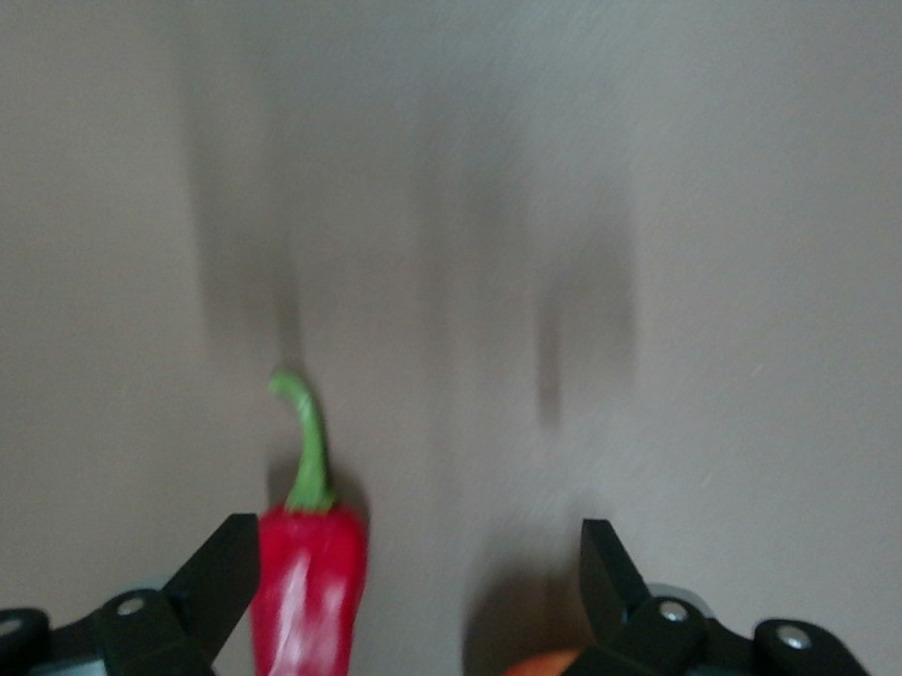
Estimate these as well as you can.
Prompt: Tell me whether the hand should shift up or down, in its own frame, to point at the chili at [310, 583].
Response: Shift down.

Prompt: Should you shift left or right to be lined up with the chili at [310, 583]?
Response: That's left.

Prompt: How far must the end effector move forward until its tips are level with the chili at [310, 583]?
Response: 2.1 cm along the approach axis.

